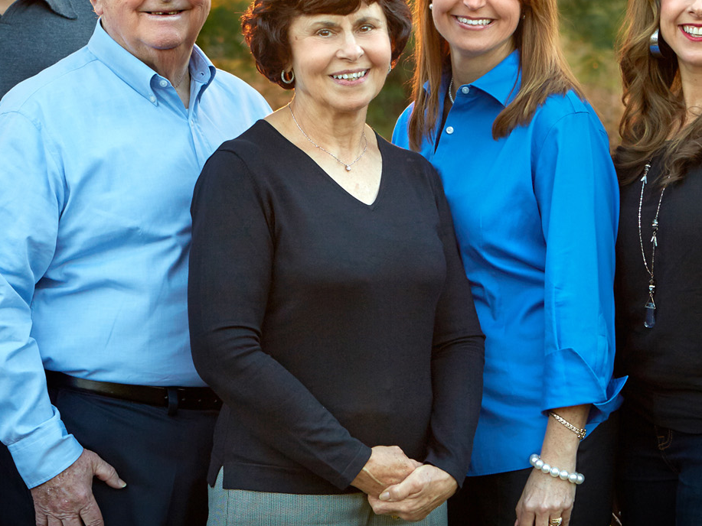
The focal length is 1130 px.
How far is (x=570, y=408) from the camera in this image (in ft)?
8.52

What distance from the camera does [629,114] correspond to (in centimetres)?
301

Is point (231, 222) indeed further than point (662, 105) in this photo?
No

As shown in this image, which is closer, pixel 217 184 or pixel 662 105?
pixel 217 184

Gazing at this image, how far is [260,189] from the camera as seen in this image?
7.77 feet

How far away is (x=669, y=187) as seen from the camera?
2717mm

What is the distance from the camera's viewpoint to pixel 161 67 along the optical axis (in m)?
2.74

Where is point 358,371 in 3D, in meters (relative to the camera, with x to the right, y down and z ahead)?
(0.01, 0.23, 2.40)

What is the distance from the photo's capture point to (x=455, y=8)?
2.72 m

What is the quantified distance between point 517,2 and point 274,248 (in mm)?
886

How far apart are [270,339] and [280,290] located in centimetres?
11

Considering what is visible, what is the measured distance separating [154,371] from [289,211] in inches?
21.5

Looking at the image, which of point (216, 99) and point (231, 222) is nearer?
point (231, 222)

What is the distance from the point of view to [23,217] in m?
2.50

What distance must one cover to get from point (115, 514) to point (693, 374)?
1373mm

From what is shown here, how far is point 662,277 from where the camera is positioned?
8.84 ft

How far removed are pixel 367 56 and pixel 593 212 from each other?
62cm

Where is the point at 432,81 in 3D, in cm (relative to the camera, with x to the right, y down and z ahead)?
(21, -47, 294)

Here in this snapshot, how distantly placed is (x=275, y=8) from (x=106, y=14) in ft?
1.60

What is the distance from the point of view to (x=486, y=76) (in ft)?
8.99

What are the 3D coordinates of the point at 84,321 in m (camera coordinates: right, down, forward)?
(-0.62, 0.14, 2.58)
